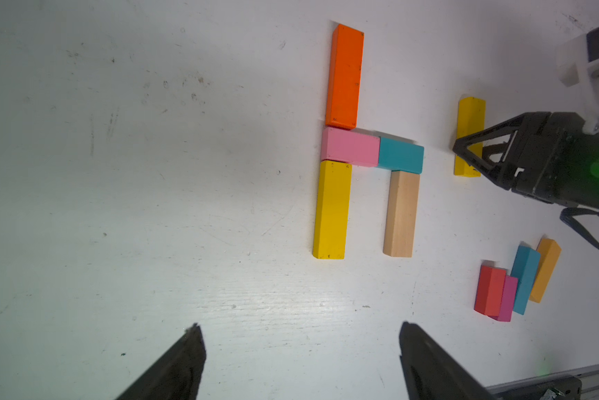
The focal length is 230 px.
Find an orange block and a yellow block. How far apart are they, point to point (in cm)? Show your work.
Orange block: pixel (348, 38), depth ≈ 22.3 cm
Yellow block: pixel (334, 170), depth ≈ 22.3 cm
Offset in the image plane ≈ 12.0 cm
Depth offset = 22.3 - 22.3 = 0.0 cm
Distance = √(offset in the image plane² + depth offset²) = √(12.0² + 0.0²) = 12.0 cm
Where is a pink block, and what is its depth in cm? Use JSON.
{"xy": [350, 147], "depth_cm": 22.7}
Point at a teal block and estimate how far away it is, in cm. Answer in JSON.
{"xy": [400, 154], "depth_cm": 24.8}
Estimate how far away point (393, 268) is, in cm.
27.0
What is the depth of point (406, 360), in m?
0.094
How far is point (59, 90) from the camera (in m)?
0.166
